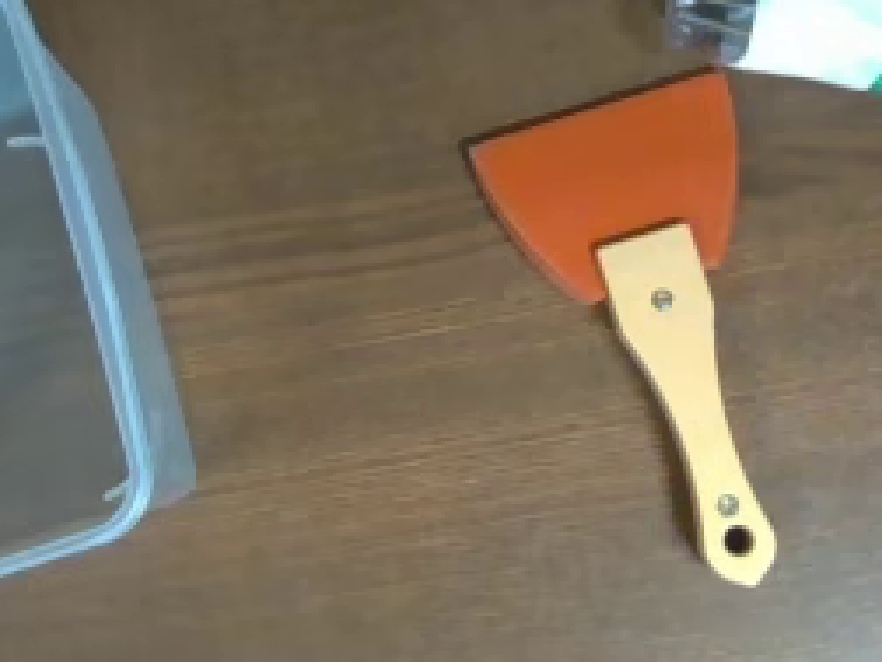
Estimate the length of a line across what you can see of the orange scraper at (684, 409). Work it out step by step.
Actual size ~ 18.0 cm
Endpoints: (594, 107), (737, 584)
Size in the image = sqrt((737 - 594)**2 + (584 - 107)**2) = 498 px
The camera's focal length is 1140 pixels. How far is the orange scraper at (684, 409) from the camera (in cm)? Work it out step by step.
Depth = focal length * actual size / size in the image = 1140 * 18.0 / 498 = 41.2 cm
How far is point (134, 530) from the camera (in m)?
0.43
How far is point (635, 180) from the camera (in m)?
0.42
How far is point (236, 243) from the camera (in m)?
0.44
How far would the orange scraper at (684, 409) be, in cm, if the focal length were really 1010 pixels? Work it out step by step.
Depth = focal length * actual size / size in the image = 1010 * 18.0 / 498 = 36.5 cm
